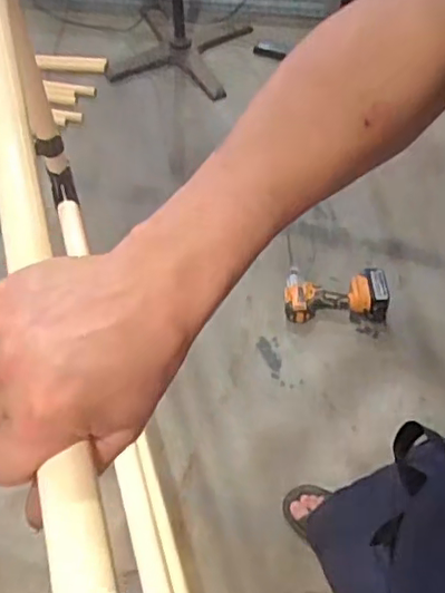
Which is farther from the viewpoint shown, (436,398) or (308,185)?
(436,398)

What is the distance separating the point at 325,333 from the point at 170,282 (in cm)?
138.9

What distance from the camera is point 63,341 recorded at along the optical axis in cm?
29.7

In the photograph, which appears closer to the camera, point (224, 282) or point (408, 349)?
point (224, 282)

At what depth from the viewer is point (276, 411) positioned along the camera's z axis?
1.545m

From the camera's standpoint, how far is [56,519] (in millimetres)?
289

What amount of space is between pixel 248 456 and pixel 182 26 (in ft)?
6.307

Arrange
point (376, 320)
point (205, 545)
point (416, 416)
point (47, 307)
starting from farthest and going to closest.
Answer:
point (376, 320), point (416, 416), point (205, 545), point (47, 307)

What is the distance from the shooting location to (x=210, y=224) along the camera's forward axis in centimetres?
33.3

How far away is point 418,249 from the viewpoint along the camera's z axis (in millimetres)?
1962

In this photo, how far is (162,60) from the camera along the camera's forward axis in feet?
7.691

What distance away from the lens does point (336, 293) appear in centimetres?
169.0

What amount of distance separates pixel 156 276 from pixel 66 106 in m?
2.037

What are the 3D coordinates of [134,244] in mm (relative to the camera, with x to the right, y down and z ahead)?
(-46, -27, 340)

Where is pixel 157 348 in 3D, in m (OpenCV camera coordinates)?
(-0.031, 0.025, 0.313)

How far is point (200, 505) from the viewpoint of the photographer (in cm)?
141.9

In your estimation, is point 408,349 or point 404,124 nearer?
point 404,124

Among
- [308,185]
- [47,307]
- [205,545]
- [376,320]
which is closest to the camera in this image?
[47,307]

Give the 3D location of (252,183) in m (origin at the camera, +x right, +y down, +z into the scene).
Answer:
(0.016, -0.060, 0.342)

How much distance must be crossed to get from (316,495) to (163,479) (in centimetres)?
33.5

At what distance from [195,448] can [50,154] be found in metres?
0.834

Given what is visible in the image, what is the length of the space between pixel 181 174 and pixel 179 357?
1.704 m

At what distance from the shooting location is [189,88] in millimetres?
2209
